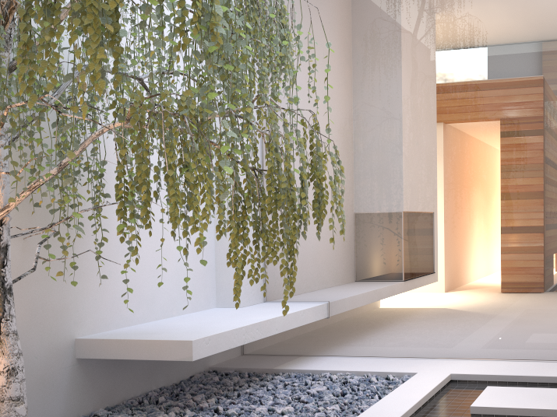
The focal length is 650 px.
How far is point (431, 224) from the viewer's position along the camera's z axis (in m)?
4.32

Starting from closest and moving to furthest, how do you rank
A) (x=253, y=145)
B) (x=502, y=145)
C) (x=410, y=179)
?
(x=253, y=145)
(x=502, y=145)
(x=410, y=179)

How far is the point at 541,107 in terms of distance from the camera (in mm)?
3965

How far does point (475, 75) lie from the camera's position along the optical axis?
419cm

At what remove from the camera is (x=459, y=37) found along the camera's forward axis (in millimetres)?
4250

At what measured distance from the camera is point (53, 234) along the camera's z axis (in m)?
3.29

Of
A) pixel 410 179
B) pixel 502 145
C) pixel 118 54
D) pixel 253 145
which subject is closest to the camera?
pixel 118 54

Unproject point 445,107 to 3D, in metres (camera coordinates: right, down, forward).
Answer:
(1.06, -0.68, 4.29)

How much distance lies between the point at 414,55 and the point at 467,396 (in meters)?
2.28

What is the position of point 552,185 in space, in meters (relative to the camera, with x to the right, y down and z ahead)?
(1.69, -0.16, 3.92)

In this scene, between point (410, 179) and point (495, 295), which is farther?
point (410, 179)

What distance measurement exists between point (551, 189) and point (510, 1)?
4.11ft

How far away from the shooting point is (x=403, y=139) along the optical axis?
4.43 meters

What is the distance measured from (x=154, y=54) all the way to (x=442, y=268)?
9.24 ft

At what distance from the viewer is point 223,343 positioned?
3.65 meters

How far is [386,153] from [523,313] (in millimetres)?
1435

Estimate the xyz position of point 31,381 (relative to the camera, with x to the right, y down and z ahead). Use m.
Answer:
(-1.10, 0.83, 3.56)

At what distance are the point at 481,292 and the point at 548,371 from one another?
71cm

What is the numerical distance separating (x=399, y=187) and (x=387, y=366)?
1.20 m

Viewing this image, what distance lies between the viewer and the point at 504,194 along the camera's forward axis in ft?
13.4

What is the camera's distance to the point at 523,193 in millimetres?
4011

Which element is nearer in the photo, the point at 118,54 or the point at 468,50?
the point at 118,54

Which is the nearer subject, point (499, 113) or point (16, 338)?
point (16, 338)
